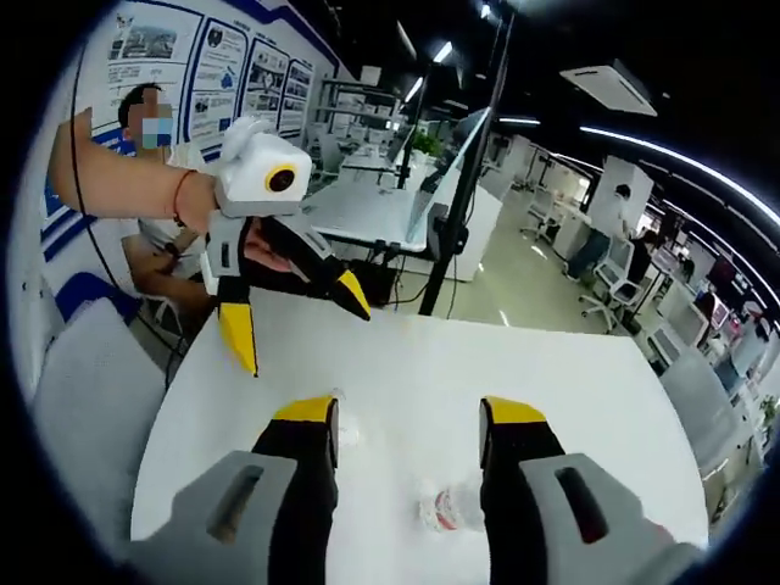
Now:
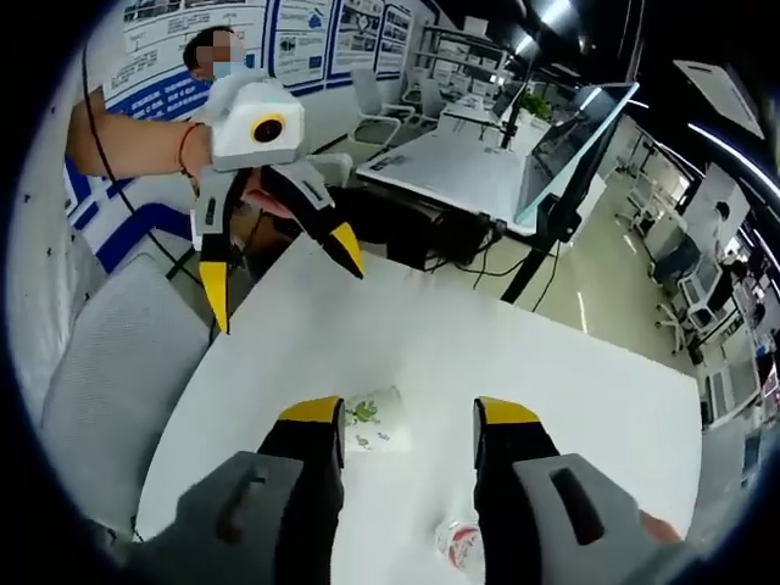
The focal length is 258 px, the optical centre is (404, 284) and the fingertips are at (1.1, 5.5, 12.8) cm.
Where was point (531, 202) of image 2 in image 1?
[418, 223]
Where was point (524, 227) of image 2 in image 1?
[415, 244]
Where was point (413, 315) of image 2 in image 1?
[345, 337]
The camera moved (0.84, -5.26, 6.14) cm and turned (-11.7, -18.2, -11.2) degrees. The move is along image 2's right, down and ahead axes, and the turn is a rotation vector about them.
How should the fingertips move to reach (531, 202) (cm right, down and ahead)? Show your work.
Same point in image 1: (418, 223)
Lens distortion: too large to triangulate
Depth ≈ 27.2 cm
Right of the camera ≈ 15.4 cm
Down from the camera ≈ -9.8 cm
Offset = (right, down, depth) - fingertips = (15.4, -9.8, 27.2) - (1.1, 5.5, 12.8) = (14.3, -15.3, 14.4) cm
Is that point where the fingertips would close? no
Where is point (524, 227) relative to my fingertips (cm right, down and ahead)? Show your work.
Same point in image 1: (415, 244)
Lens distortion: too large to triangulate
Depth ≈ 30.0 cm
Right of the camera ≈ 15.5 cm
Down from the camera ≈ -7.3 cm
Offset = (right, down, depth) - fingertips = (15.5, -7.3, 30.0) - (1.1, 5.5, 12.8) = (14.4, -12.8, 17.2) cm
Is that point where the fingertips would close? no
